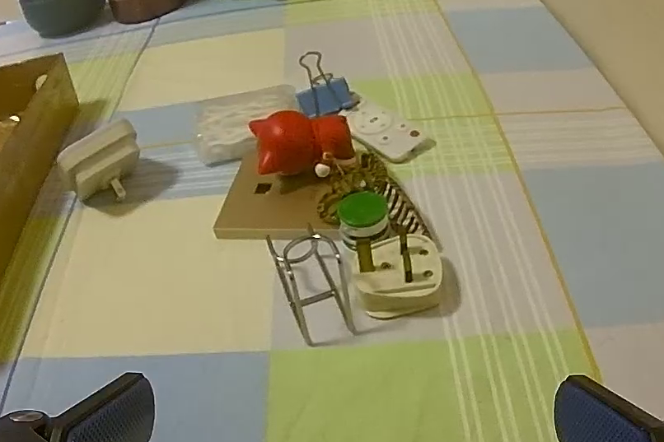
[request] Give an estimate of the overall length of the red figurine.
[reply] Around 66 mm.
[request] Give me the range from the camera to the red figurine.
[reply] Around 413 mm.
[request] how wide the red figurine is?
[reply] Around 40 mm.
